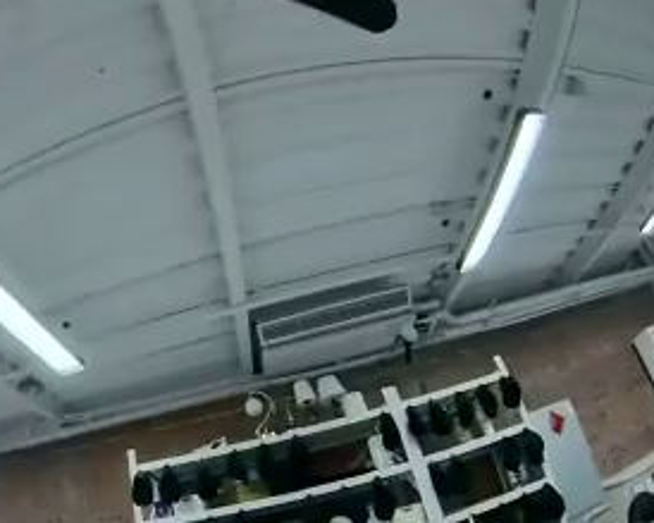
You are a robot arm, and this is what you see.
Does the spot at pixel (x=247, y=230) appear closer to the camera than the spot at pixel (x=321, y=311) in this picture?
yes
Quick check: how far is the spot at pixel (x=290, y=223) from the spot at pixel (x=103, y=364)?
approximately 1.93 m
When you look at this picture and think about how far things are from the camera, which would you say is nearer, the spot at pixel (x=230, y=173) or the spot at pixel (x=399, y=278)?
the spot at pixel (x=230, y=173)
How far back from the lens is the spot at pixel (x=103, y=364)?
approximately 2.59 m
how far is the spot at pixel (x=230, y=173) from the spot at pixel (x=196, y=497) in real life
approximately 2.06 m
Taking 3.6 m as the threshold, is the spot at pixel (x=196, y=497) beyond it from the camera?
no
